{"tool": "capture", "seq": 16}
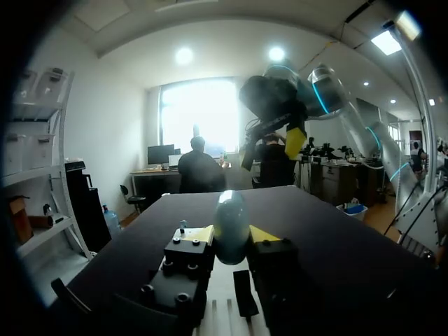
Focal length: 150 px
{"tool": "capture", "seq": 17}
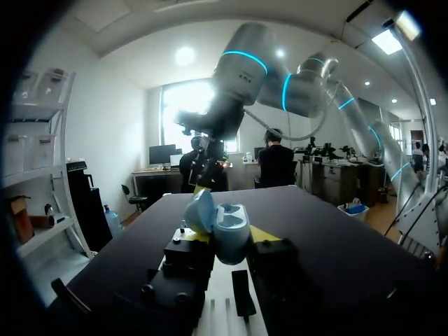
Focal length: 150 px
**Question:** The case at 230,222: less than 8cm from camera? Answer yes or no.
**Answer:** No.

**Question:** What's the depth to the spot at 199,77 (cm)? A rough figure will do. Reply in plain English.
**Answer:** From the lens, the spot at 199,77 is about 245cm away.

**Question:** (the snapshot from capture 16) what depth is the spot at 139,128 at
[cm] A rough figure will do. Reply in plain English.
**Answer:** In camera coordinates, the spot at 139,128 has a depth of 236cm.

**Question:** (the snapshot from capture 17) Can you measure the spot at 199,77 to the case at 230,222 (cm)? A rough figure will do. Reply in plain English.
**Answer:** Taking depth into account, the spot at 199,77 and the case at 230,222 are 309cm apart.

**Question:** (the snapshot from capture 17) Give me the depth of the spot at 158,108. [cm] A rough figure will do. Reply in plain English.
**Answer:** The distance from the camera to the spot at 158,108 is 259cm.

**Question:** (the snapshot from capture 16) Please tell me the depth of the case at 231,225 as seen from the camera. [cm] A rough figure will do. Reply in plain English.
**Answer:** Measured from the camera, the case at 231,225 is 9cm away.

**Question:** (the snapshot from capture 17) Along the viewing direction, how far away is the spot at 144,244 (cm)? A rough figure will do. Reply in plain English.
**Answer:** The range from the camera to the spot at 144,244 is 27cm.

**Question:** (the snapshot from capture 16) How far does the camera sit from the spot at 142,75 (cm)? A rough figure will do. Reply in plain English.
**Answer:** The z-distance from the camera to the spot at 142,75 is 189cm.

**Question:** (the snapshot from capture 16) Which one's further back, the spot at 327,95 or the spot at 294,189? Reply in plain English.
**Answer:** Of the pair the spot at 327,95 and the spot at 294,189, the one farther out is the spot at 294,189.

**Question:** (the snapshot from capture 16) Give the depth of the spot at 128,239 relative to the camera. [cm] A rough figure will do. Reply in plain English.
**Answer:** The z-distance from the camera to the spot at 128,239 is 28cm.

